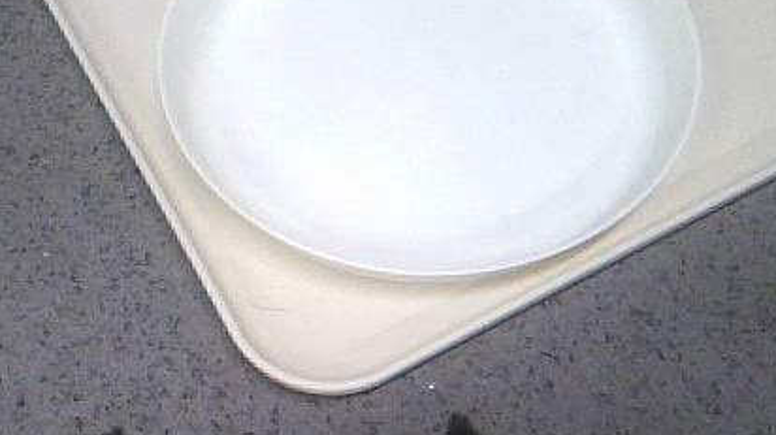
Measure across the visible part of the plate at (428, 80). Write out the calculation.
Physical span ~ 18.3 cm
Edges: (159, 80), (699, 80)
Span in the image = 699 - 159 = 540 px
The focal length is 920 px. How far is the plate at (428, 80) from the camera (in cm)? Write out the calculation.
Depth = focal length * physical span / span in the image = 920 * 18.3 / 540 = 31.2 cm
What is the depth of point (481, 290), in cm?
29.5
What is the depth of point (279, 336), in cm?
29.1
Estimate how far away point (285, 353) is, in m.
0.288
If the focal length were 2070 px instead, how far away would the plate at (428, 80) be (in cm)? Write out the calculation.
Depth = focal length * physical span / span in the image = 2070 * 18.3 / 540 = 70.2 cm
